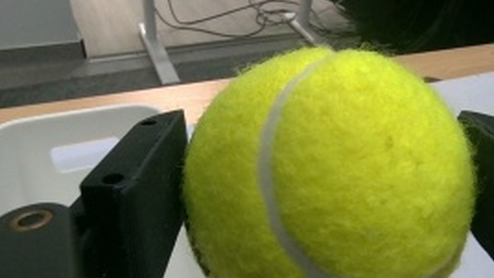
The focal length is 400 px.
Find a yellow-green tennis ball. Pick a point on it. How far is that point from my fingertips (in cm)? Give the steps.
Where the fingertips would meet: pixel (312, 155), depth ≈ 10.8 cm
Yellow-green tennis ball: pixel (329, 168), depth ≈ 6.0 cm
Forward = object depth - fingertip depth = 6.0 - 10.8 = -4.8 cm
Right of the fingertips ≈ 0.0 cm
Down from the fingertips ≈ 0.4 cm
Straight-line distance = sqrt(forward^2 + right^2 + down^2) = sqrt((-4.8)^2 + 0.0^2 + 0.4^2) = 4.8 cm
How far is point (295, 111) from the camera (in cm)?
6.3
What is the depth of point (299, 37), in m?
2.058
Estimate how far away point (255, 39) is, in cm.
197.5
